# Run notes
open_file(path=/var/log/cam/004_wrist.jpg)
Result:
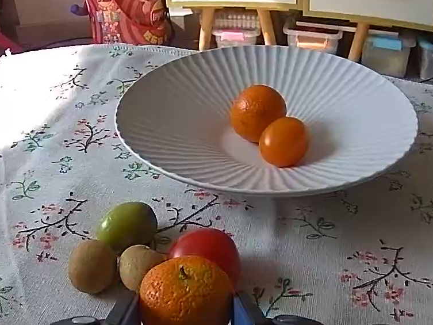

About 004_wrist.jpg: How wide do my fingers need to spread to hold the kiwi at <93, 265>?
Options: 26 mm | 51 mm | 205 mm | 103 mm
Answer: 26 mm
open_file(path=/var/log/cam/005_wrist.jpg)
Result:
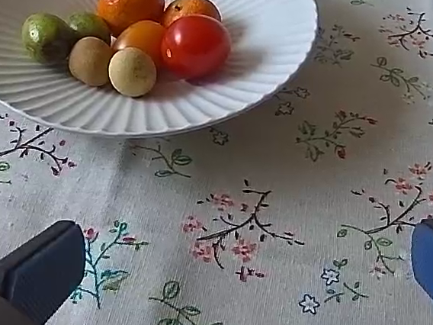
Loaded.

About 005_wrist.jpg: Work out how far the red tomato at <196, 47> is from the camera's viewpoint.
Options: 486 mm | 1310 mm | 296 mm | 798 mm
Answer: 296 mm
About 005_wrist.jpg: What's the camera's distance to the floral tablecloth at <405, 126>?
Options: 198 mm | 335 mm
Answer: 335 mm
